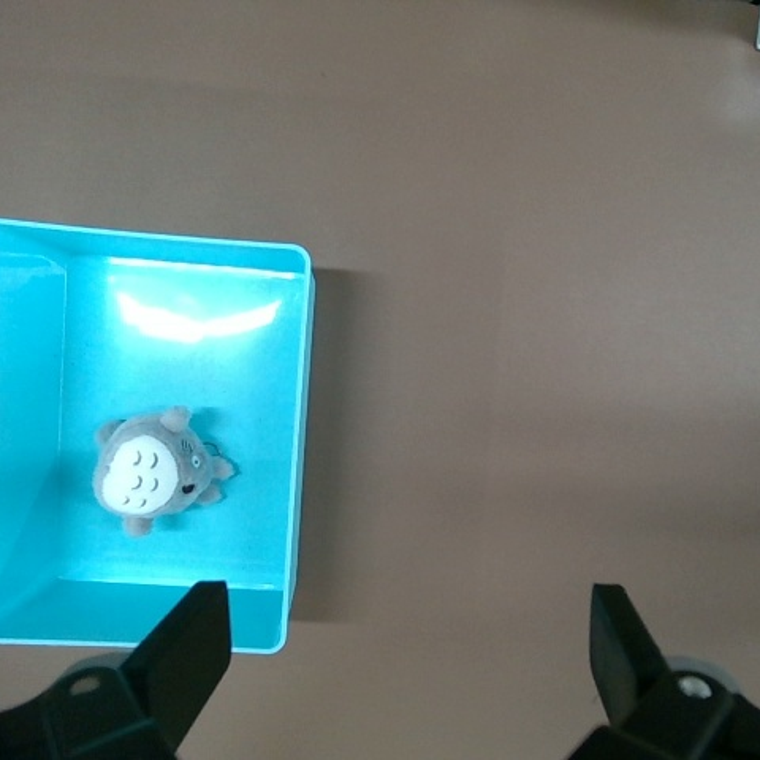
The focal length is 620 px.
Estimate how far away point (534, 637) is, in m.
0.605
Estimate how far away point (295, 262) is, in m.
0.509
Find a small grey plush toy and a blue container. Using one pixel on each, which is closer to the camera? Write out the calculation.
Small grey plush toy: pixel (155, 471), depth: about 49.9 cm
Blue container: pixel (103, 325), depth: about 55.2 cm
Comparison: 49.9 < 55.2
Closer: small grey plush toy
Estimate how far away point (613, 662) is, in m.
0.127
